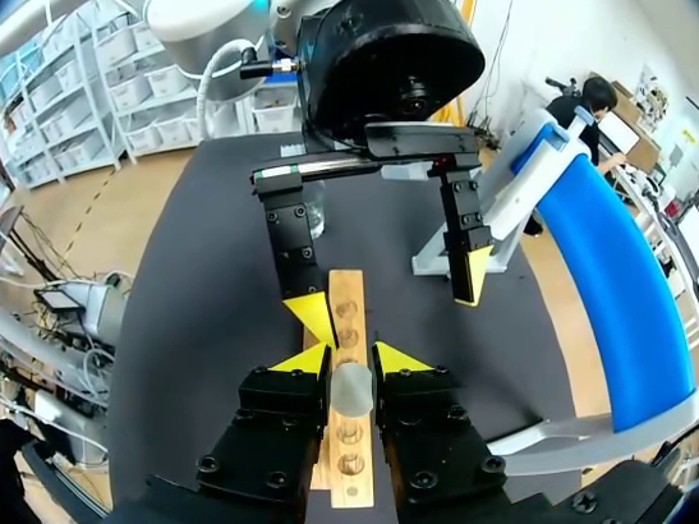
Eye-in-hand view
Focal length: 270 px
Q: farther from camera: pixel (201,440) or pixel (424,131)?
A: Pixel (201,440)
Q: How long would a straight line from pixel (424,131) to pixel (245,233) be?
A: ~35.6 cm
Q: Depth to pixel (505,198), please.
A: ~19.9 cm
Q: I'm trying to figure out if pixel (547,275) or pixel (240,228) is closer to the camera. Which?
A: Pixel (240,228)
